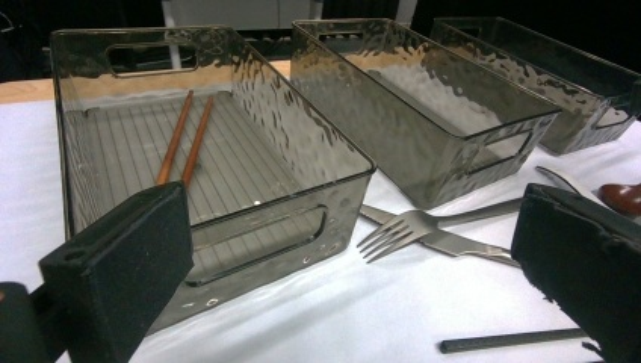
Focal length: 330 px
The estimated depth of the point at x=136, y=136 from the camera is 12.0 inches.
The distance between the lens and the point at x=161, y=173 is 10.4 inches.
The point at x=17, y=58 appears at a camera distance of 48.3 inches.
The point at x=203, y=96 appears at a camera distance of 14.7 inches.
